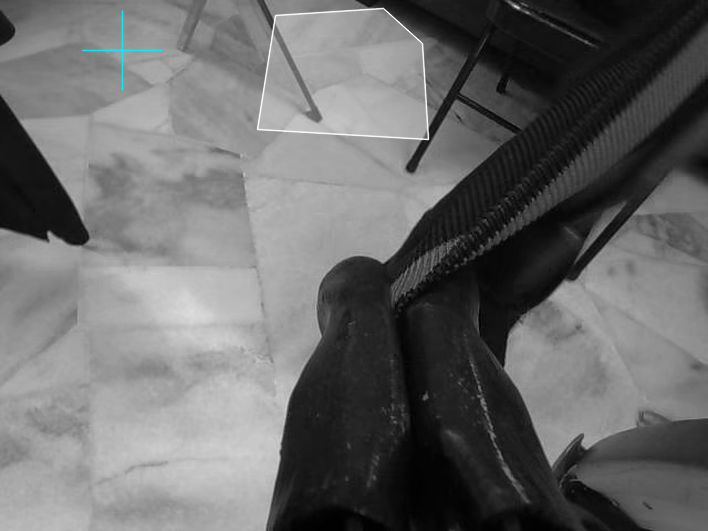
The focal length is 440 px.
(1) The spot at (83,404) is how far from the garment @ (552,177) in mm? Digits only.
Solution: 758
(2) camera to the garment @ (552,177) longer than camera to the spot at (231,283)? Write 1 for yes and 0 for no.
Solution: 0
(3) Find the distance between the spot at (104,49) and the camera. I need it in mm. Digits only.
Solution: 1064
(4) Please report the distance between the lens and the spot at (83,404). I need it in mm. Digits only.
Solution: 654
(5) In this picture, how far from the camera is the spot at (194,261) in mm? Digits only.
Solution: 805
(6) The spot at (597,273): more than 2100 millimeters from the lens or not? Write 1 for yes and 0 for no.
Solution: 0
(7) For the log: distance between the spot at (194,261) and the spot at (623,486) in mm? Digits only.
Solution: 708
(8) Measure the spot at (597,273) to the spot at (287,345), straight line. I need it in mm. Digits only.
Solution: 640
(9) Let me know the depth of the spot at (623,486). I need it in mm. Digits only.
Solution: 313
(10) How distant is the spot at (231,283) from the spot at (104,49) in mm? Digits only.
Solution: 725
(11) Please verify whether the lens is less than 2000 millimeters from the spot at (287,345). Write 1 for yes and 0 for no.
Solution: 1
